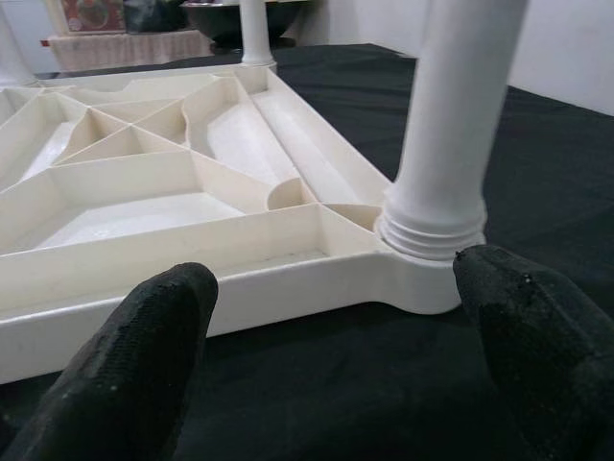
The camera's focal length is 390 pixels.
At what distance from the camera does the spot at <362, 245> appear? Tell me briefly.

Roughly 20.0cm from the viewpoint.

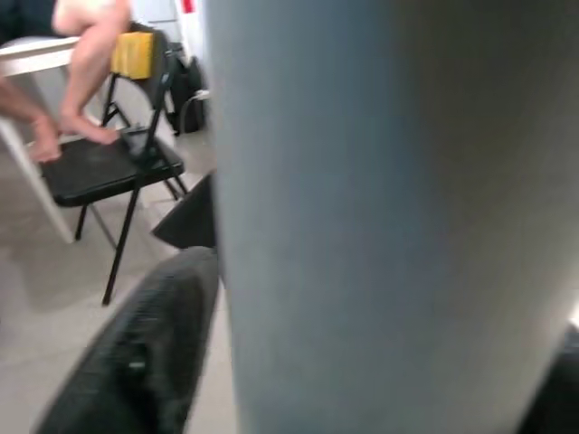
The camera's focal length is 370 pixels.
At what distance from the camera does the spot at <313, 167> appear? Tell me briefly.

Roughly 4.2cm from the viewpoint.

